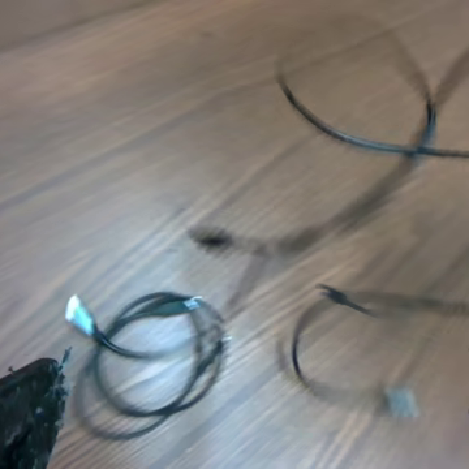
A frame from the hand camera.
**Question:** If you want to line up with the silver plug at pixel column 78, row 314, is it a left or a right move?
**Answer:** Left.

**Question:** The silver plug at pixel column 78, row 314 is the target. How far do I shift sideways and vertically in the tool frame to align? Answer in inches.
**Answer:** Left: 7.2 in / down: 6.6 in.

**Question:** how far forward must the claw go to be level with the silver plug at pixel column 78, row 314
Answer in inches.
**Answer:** 9.9 in.

